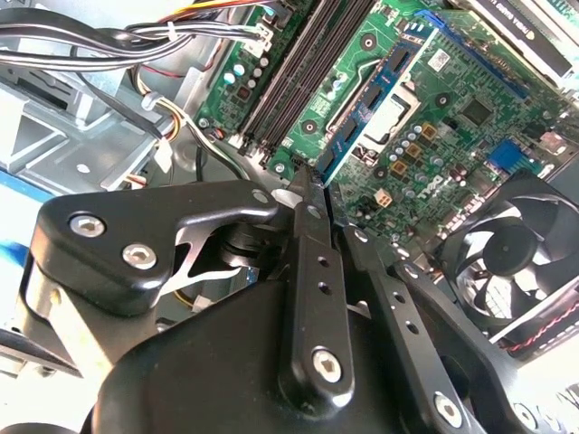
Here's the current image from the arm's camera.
* **the fan seen at (x=516, y=262)/the spot at (x=112, y=196) farther from lens:** the fan seen at (x=516, y=262)
* **the spot at (x=53, y=187) distance from the spot at (x=303, y=244):** 122 millimeters
* **true distance the ram seen at (x=366, y=108) to the fan seen at (x=516, y=262):** 147 millimeters
